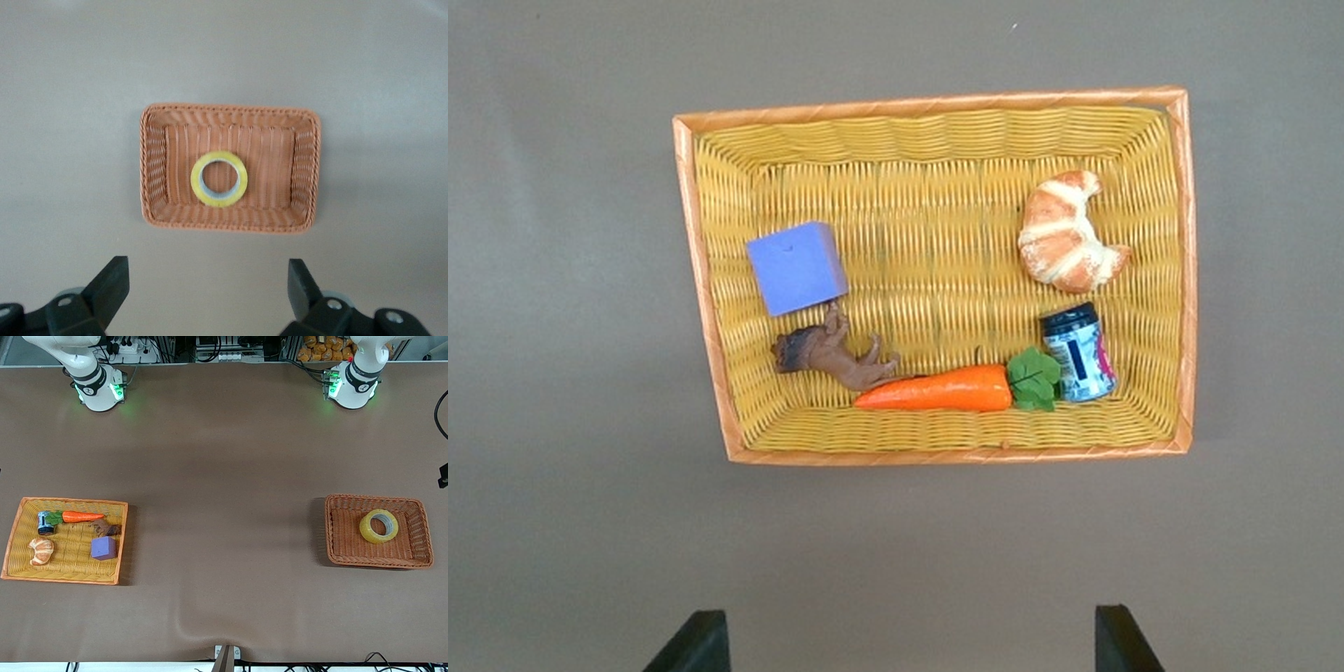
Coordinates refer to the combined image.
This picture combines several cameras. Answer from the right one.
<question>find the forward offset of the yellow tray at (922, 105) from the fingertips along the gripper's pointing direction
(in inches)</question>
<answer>12.7</answer>
